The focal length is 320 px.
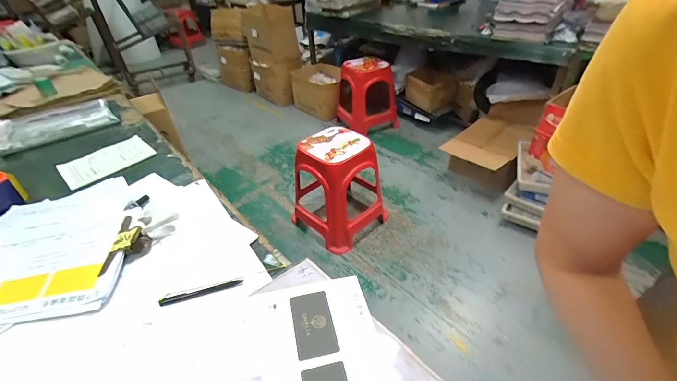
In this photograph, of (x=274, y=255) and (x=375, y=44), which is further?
(x=375, y=44)

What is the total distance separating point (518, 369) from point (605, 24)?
1.448 metres

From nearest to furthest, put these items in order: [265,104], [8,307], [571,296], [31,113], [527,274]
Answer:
[571,296], [8,307], [31,113], [527,274], [265,104]

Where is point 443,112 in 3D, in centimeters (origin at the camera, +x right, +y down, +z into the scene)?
(71.2, -53.1, 219.6)

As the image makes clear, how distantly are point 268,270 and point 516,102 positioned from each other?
193.1 cm

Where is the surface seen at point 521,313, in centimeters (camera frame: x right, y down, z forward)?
(71.2, 47.9, 126.4)

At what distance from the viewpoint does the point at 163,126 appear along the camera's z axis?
1.762m

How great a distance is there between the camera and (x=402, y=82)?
2.377 metres

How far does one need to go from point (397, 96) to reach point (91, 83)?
183.0 centimetres

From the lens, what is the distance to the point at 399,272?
1500mm

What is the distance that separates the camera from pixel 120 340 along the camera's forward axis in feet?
1.597

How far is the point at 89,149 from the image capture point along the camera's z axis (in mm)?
931

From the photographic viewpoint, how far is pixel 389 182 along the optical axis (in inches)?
79.11

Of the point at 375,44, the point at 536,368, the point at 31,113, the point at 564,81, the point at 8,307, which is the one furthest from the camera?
the point at 375,44

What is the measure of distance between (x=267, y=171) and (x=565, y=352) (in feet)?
5.589

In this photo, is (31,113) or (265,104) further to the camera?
(265,104)

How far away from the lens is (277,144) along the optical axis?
2.299 metres

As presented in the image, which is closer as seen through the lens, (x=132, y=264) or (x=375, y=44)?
(x=132, y=264)

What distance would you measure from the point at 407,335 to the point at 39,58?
2.012 metres

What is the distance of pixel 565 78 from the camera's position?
5.135 feet

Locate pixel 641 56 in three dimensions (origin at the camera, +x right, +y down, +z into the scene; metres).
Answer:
(0.166, -0.074, 0.178)

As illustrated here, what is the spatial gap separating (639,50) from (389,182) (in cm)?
183.6

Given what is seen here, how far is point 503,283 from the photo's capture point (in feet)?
4.554
